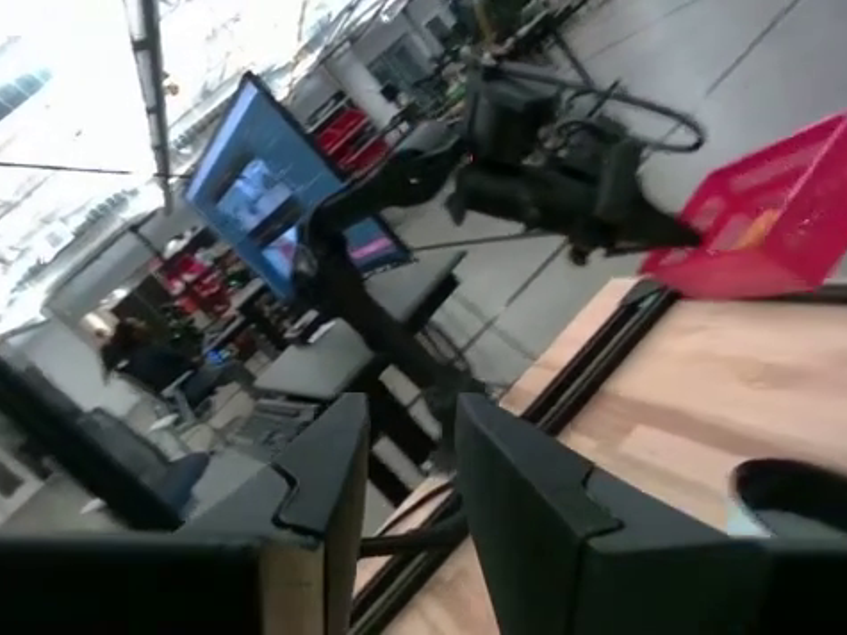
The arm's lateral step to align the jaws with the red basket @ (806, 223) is 28 cm right.
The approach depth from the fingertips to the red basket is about 28 cm.
